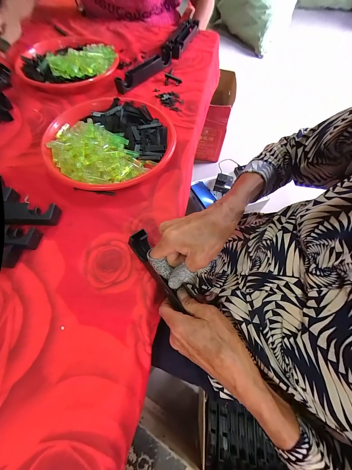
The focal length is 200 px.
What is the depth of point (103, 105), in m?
0.365
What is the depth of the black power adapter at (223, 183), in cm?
84.6
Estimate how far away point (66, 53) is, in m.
0.472
